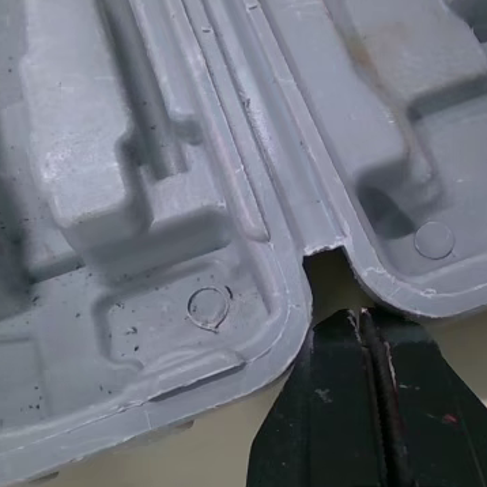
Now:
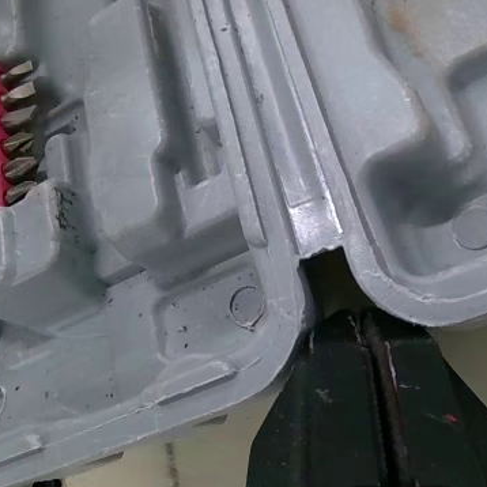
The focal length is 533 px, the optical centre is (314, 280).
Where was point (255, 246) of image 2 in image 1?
moved
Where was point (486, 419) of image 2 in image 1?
on the gripper
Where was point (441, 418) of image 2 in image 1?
on the gripper
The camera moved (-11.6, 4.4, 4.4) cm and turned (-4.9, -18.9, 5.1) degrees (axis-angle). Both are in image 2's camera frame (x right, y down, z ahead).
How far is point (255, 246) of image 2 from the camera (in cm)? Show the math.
Same point in image 1: it moved, so can't triangulate
Depth by eye ≈ 9.2 cm
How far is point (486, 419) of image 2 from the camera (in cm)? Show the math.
Same point in image 1: it moves with the camera, so can't triangulate
Depth by eye ≈ 6.7 cm
